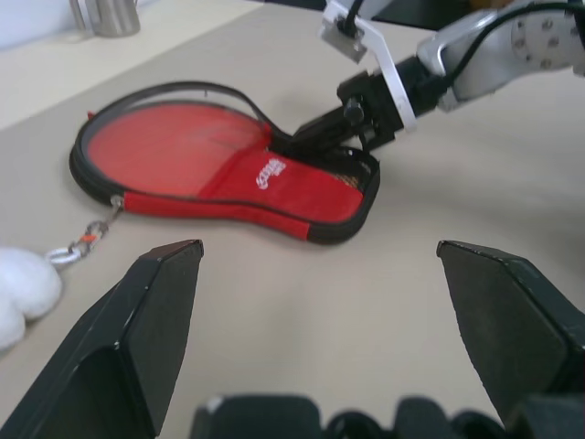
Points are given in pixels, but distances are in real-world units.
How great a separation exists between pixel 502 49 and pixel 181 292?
11.69 inches

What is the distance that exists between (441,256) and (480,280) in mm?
21

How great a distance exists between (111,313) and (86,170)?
289mm

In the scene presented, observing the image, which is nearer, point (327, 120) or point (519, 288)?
point (519, 288)

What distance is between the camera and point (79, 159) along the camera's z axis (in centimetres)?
31.5

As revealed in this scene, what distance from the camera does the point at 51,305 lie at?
21.8 cm

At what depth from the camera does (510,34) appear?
0.856 feet

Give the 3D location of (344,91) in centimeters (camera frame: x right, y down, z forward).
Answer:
(4.3, -11.1, 30.3)

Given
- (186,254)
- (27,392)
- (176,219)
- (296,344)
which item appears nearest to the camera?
(27,392)

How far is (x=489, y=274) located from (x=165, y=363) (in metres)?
0.071

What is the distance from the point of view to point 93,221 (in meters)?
0.276

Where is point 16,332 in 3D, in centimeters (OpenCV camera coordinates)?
(-15.8, 6.2, 20.4)

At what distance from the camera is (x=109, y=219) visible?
0.279 metres

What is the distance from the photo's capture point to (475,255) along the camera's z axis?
85 millimetres

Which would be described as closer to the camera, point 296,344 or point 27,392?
point 27,392

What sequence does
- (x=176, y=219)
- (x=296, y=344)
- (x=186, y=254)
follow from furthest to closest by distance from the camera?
(x=176, y=219) > (x=296, y=344) > (x=186, y=254)

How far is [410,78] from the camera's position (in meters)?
0.286

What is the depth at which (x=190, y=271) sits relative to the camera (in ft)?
0.308

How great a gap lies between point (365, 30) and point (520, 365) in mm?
270

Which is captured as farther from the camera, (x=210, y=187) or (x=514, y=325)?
(x=210, y=187)

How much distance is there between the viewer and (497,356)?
7.5cm

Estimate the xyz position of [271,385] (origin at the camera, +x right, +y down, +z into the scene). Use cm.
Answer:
(-1.1, 8.7, 19.2)
